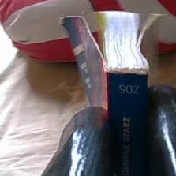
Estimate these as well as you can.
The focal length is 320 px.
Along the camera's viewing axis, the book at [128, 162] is 3.4 inches out.
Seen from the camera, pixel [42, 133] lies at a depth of 23.5 inches.
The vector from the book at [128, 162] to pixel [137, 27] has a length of 1.8 inches.
